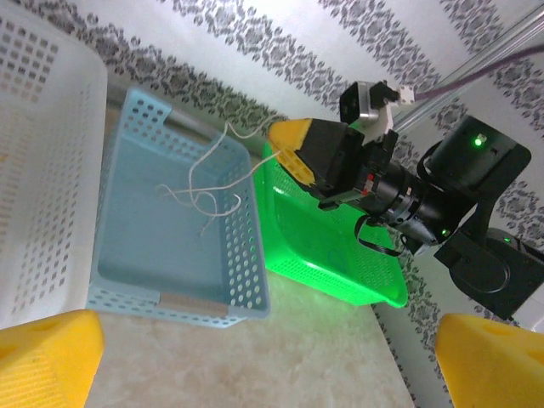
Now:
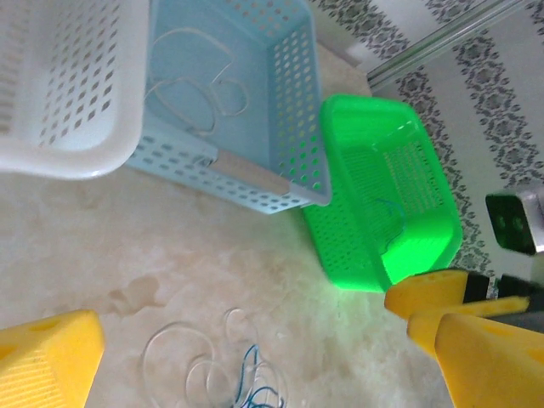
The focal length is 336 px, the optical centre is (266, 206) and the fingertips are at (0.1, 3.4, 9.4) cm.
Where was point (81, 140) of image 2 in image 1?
[43, 309]
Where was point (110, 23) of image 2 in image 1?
[71, 205]
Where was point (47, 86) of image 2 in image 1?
[22, 259]
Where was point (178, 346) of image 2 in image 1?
out of view
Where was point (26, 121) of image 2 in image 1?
[4, 289]
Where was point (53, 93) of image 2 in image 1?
[26, 265]
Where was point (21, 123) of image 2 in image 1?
out of view
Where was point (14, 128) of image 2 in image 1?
out of view
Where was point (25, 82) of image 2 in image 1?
[6, 256]
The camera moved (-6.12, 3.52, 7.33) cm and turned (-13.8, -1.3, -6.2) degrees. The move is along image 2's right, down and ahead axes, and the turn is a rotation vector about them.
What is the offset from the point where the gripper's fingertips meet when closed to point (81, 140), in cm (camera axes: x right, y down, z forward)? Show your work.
Same point in image 1: (43, 309)
Lens distortion: small
Corrected for the turn = (43, 309) rotated by (13.8, 1.3, 6.2) degrees = (56, 202)
Parallax in y = 202 − 140 = 62 px
Pixels from centre = 202 − 206 = -4 px
Depth = (focal length × move down − pixels from centre × move ahead) ÷ parallax = (336 × 3.52 − (-4) × 7.33) ÷ 62 = (1182.72 − (-29.32)) ÷ 62 = 1212.04 ÷ 62 = 19.5 cm
Right of the camera ≈ -10.9 cm
Down from the camera ≈ -3.9 cm
Offset = (right, down, depth) − fingertips = (-10.9, -3.9, 19.5) − (0.1, 3.4, 9.4) = (-11.0, -7.3, 10.1) cm
Between the fingers? no
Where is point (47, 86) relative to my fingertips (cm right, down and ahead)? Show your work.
Same point in image 1: (22, 259)
Lens distortion: small
Corrected for the turn = (22, 259) rotated by (13.8, 1.3, 6.2) degrees = (33, 152)
Parallax in y = 152 − 86 = 66 px
Pixels from centre = 152 − 206 = -54 px
Depth = (focal length × move down − pixels from centre × move ahead) ÷ parallax = (336 × 3.52 − (-54) × 7.33) ÷ 66 = (1182.72 − (-395.82)) ÷ 66 = 1578.54 ÷ 66 = 23.9 cm
Right of the camera ≈ -15.8 cm
Down from the camera ≈ -8.7 cm
Offset = (right, down, depth) − fingertips = (-15.8, -8.7, 23.9) − (0.1, 3.4, 9.4) = (-15.9, -12.1, 14.5) cm
Between the fingers? no
